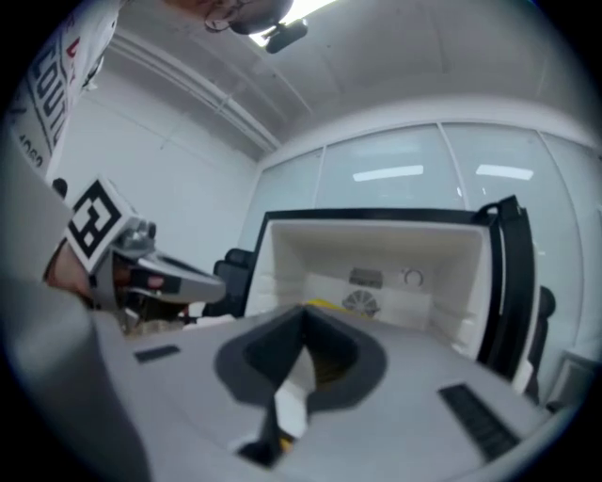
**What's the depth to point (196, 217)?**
1.41 m

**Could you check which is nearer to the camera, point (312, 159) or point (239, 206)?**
point (312, 159)

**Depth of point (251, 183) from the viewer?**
1.98 m

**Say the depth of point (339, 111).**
1.38 m

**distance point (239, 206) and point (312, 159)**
1.16 m

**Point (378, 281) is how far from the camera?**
0.33 m

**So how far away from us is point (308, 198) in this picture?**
1.22 m

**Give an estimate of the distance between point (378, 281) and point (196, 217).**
1.83 m

